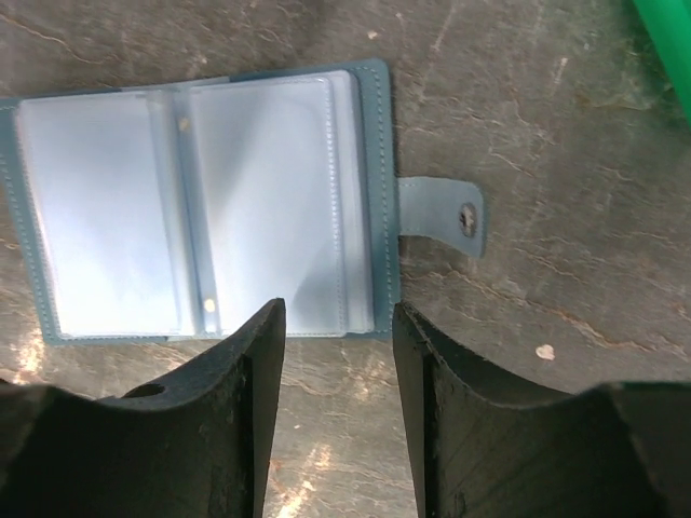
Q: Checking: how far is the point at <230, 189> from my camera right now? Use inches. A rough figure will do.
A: It's roughly 6 in from the lens.
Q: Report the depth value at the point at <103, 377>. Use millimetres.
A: About 198 mm.
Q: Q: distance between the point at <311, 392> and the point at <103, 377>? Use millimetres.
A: About 101 mm, straight-line.
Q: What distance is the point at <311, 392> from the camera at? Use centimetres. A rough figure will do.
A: I'd estimate 18 cm.
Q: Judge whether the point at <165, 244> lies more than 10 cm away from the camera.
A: Yes.
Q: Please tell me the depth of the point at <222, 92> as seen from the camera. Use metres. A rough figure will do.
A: 0.15 m.
